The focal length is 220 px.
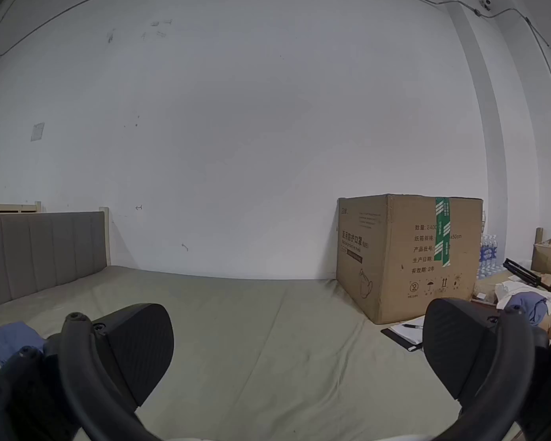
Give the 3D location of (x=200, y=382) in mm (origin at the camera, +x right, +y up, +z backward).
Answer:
(-188, -397, -447)

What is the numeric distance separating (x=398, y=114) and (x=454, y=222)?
0.975 metres

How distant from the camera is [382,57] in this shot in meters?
1.268

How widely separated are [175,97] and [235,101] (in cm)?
41.9

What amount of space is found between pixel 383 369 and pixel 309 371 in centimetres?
19.9

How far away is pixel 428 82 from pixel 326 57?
35.62 inches

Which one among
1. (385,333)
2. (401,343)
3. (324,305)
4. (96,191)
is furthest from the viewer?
(96,191)

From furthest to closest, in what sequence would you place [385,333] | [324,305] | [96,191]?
[96,191], [324,305], [385,333]

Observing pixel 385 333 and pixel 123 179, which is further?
pixel 123 179

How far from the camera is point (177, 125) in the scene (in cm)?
125.3

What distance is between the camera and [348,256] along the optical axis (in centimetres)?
111.8

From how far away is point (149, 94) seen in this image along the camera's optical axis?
1.224 meters

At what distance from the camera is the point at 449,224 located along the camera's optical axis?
2.361 ft

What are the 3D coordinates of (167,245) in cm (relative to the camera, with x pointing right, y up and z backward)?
(-66.9, -16.5, -130.1)

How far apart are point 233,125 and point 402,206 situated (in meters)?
1.046

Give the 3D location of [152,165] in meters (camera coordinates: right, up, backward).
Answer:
(-0.785, 0.325, -1.263)

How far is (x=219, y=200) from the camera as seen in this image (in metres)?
1.298

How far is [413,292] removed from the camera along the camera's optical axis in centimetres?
73.4

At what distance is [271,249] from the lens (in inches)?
52.33

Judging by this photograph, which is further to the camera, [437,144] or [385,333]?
[437,144]

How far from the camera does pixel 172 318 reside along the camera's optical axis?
743 millimetres

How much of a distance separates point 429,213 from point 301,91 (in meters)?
1.065

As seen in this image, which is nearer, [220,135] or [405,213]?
[405,213]
